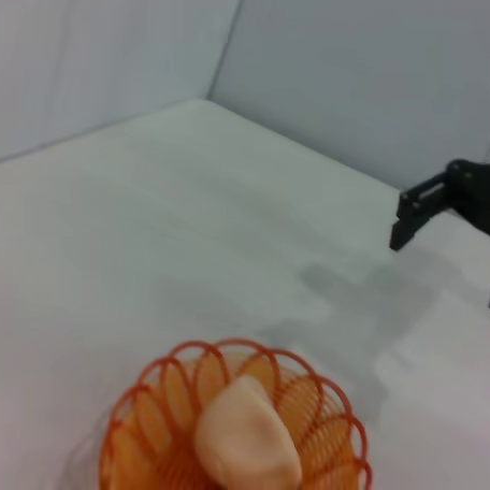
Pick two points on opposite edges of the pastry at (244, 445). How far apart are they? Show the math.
Real span ~ 4.6 cm
Edge pixels: (203, 469), (283, 424)
Span in pixels = sqrt((283 - 203)**2 + (469 - 424)**2) = 92 px
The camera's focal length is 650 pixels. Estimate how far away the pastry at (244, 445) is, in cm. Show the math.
Depth = focal length * real span / span in pixels = 650 * 4.6 / 92 = 32.5 cm
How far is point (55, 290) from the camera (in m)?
0.47
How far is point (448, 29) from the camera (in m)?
0.80
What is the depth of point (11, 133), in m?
0.58
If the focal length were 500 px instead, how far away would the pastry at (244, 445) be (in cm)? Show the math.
Depth = focal length * real span / span in pixels = 500 * 4.6 / 92 = 25.0 cm
